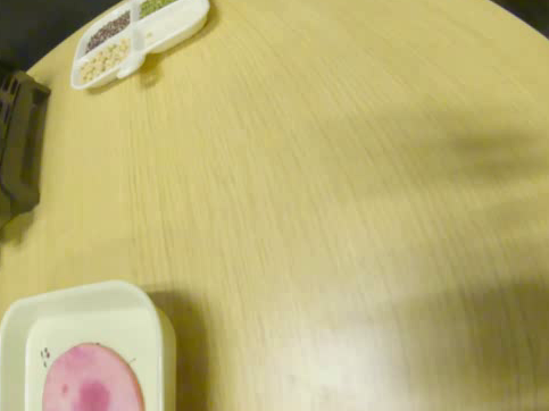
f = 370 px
the spot at pixel (424,326) distance from lens	5.2 inches
the spot at pixel (324,243) or the spot at pixel (41,273) farther away	the spot at pixel (41,273)
the spot at pixel (205,56) camera depth	10.0 inches
3D dist the spot at pixel (282,53) to the spot at pixel (84,410)	10.5 inches
depth of the spot at pixel (233,172)	7.8 inches
